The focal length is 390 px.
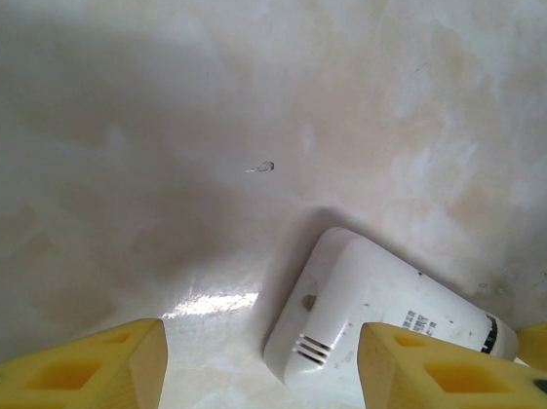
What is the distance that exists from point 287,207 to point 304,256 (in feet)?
0.06

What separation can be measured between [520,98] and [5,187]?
20.4 cm

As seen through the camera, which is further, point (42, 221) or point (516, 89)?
point (516, 89)

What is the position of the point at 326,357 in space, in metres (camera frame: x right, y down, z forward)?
(0.016, 0.048, 0.120)

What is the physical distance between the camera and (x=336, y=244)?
0.13 m

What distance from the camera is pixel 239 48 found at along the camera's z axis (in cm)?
10.6

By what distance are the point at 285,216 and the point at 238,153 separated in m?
0.03

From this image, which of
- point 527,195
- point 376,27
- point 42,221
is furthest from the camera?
point 527,195

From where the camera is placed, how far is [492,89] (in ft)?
0.55

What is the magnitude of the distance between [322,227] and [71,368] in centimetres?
8.6

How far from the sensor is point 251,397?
0.13 metres

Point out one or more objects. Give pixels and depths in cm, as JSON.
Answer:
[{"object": "remote", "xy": [345, 304], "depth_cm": 12.1}]

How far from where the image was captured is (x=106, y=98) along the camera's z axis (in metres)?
0.09

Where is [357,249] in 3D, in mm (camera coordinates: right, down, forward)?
(27, 14, 124)

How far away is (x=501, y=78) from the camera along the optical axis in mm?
169

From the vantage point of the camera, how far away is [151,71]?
96mm

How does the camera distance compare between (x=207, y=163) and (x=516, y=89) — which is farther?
(x=516, y=89)

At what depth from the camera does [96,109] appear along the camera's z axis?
0.297ft
